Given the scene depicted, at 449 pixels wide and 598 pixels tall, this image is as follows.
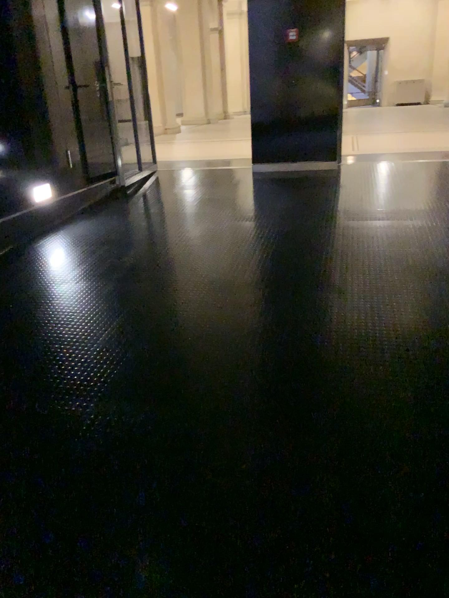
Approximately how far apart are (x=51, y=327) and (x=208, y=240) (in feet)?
5.07

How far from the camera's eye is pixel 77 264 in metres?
3.61

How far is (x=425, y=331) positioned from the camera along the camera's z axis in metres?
2.45

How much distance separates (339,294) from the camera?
2.87 metres

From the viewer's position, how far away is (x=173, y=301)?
2.94 meters

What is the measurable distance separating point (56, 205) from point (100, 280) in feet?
5.26

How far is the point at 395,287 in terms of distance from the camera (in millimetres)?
2926

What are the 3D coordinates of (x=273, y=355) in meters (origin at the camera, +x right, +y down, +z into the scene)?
(0.24, 0.29, 2.33)

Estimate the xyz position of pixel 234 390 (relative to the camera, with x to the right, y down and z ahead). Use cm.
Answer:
(4, 41, 211)

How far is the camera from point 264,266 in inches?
131

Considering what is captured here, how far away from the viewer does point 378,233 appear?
376 cm

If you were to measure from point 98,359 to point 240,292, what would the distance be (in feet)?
3.19

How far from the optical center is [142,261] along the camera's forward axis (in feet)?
11.8

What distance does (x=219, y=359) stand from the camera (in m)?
2.33

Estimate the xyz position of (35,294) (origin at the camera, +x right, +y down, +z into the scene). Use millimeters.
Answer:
(-1184, 12, 3125)

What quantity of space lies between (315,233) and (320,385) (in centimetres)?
197
